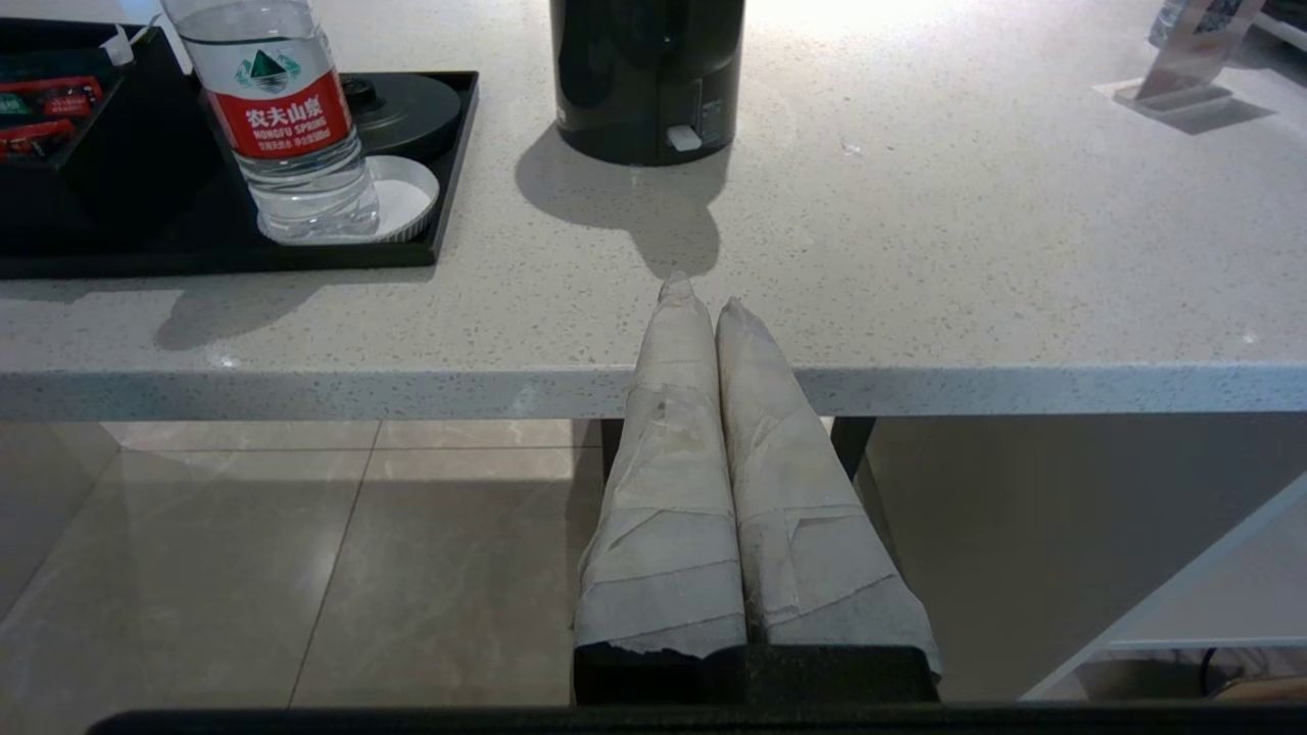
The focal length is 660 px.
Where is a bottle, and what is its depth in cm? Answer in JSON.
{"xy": [256, 39], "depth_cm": 28.2}
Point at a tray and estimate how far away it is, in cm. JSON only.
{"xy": [206, 241], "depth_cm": 36.0}
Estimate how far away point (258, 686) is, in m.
1.02
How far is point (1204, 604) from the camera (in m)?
0.65
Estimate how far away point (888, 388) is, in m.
0.30
